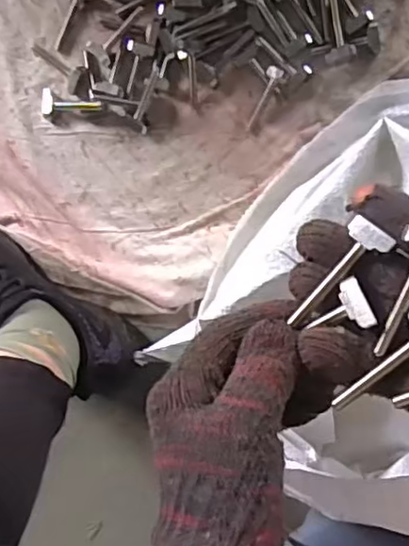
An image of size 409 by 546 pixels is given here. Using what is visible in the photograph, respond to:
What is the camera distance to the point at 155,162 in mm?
601

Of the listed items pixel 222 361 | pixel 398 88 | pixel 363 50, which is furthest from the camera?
pixel 363 50

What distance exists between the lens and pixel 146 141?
60.0 centimetres

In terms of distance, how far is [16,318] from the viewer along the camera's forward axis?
0.507 meters

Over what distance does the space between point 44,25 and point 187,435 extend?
1.554ft

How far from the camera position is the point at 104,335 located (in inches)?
22.00

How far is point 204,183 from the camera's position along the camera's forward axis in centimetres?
59.7

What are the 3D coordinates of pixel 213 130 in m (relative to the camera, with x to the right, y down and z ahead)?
(0.008, -0.131, 0.593)

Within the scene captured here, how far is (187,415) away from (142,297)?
31.2 cm

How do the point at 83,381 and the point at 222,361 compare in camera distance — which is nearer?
the point at 222,361

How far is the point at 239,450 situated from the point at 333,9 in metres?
0.447

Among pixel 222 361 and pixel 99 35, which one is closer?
pixel 222 361

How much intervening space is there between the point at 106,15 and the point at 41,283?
0.255 m

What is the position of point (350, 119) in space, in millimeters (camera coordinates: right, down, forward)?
(91, -95, 400)

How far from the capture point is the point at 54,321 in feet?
1.724

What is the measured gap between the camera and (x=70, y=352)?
51.8cm

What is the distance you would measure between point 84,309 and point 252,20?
29.9 cm

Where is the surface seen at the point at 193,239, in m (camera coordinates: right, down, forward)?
(-0.010, -0.031, 0.589)

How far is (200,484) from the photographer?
0.854 ft

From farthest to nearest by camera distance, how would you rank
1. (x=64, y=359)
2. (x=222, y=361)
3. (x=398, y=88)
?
(x=64, y=359) > (x=398, y=88) > (x=222, y=361)

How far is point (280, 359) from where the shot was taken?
28.5 centimetres

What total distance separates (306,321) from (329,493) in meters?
0.120

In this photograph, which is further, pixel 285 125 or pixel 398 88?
pixel 285 125
